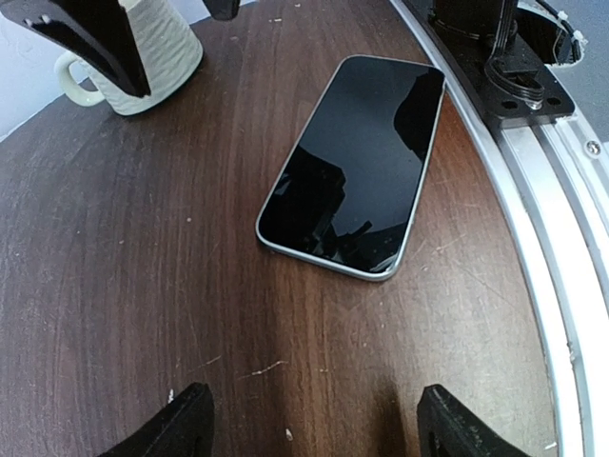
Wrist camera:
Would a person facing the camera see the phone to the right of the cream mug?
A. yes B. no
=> B.
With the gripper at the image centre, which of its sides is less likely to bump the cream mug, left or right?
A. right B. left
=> A.
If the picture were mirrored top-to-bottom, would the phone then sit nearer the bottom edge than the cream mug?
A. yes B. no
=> B.
